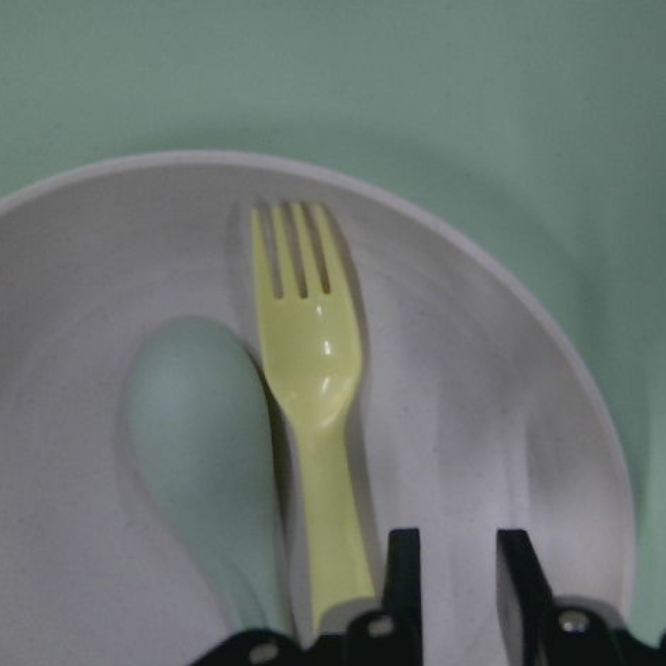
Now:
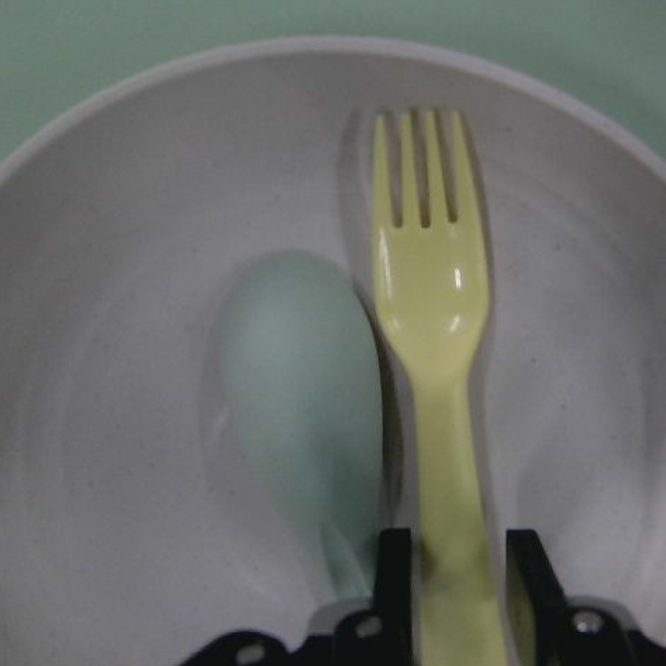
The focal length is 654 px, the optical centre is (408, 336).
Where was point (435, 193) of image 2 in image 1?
[310, 270]
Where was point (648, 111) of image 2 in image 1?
[497, 196]
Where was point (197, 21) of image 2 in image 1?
[103, 121]
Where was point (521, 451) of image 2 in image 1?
[400, 487]
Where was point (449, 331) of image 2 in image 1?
[326, 390]
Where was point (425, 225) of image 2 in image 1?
[303, 296]
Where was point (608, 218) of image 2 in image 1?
[457, 292]
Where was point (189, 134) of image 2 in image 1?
[91, 225]
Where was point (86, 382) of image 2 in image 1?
[14, 431]
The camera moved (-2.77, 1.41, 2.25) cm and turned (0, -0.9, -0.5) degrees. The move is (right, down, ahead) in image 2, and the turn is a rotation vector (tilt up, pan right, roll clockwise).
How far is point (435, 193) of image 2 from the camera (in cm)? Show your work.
Match in image 1: (310, 270)
Lens distortion: small
With the camera's turn undone = (310, 270) rotated by (0, 0.9, 0.5) degrees = (321, 269)
Disparity in x = 321 - 435 = -114 px
Pixels from centre = 321 - 408 = -87 px
Depth = (focal length * move right - pixels from centre * move ahead) / disparity = (654 * (-2.77) - (-87) * 2.25) / (-114) = (-1811.58 - (-195.75)) / (-114) = -1615.83 / (-114) = 14.2 cm
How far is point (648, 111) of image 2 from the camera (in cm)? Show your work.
Match in image 1: (497, 196)
Lens distortion: small
With the camera's turn undone = (497, 196) rotated by (0, 0.9, 0.5) degrees = (509, 197)
Disparity in x = 509 - 648 = -139 px
Pixels from centre = 509 - 408 = 101 px
Depth = (focal length * move right - pixels from centre * move ahead) / disparity = (654 * (-2.77) - 101 * 2.25) / (-139) = (-1811.58 - 227.25) / (-139) = -2038.83 / (-139) = 14.7 cm
